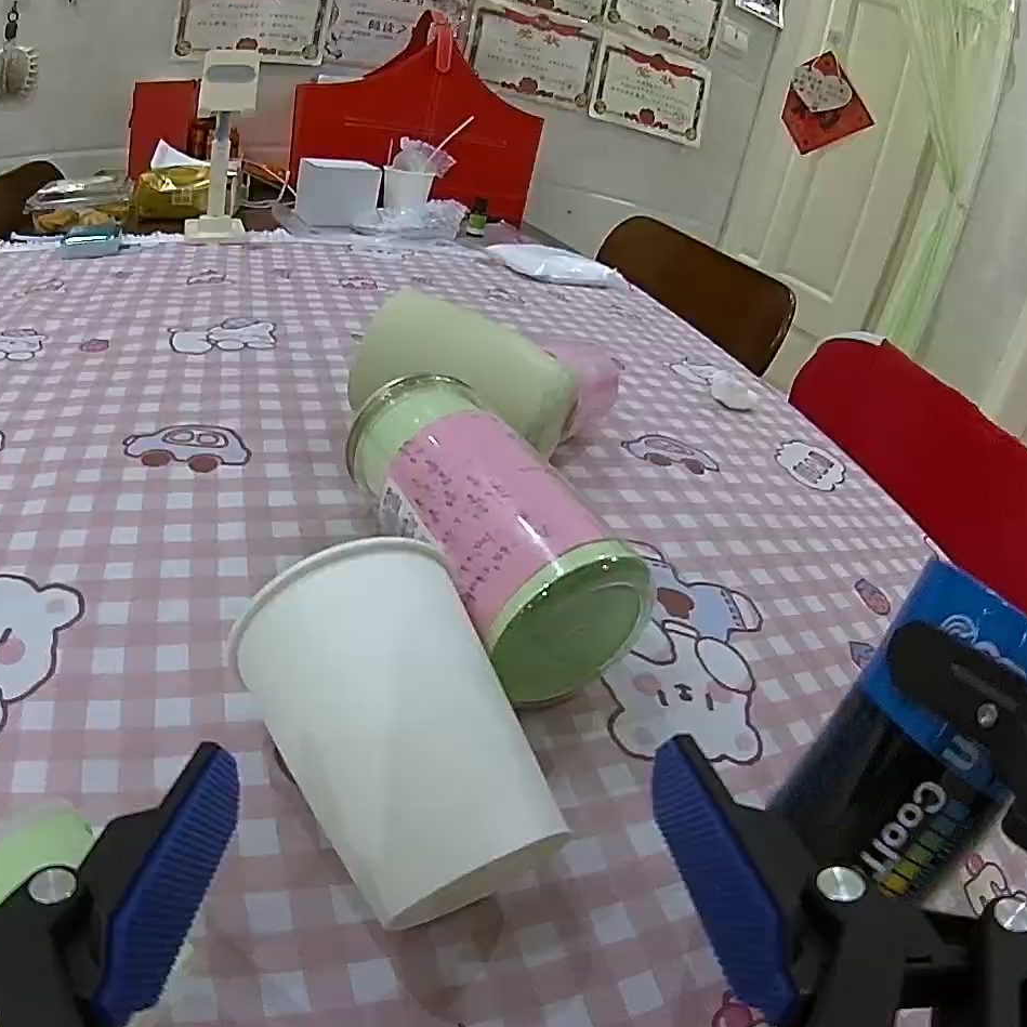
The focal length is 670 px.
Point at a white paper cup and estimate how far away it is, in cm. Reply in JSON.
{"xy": [360, 659], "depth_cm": 16.0}
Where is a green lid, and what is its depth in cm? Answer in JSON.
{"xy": [577, 615], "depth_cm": 20.9}
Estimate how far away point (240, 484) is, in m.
0.309
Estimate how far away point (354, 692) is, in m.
0.156
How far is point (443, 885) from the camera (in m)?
0.134
